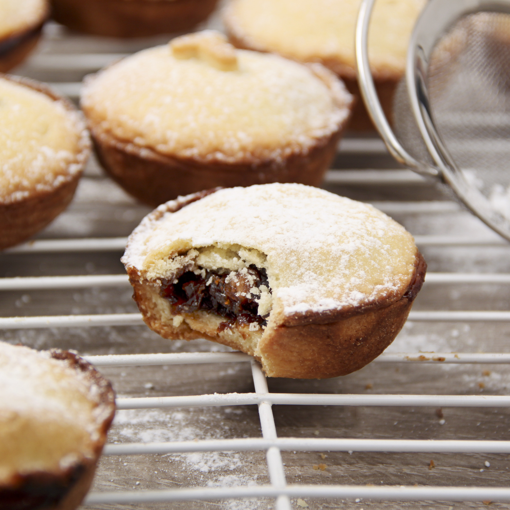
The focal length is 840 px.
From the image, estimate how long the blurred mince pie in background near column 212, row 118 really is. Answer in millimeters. close to 70 millimeters
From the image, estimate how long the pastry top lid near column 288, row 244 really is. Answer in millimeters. close to 61 millimeters
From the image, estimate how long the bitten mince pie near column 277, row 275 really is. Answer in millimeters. close to 64 millimeters
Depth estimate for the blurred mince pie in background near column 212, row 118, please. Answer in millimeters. 219 millimeters.
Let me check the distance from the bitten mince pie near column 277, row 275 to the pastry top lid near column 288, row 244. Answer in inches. approx 0.3 inches
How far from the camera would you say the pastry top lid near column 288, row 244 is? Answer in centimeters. Roughly 18.0 centimeters from the viewpoint.
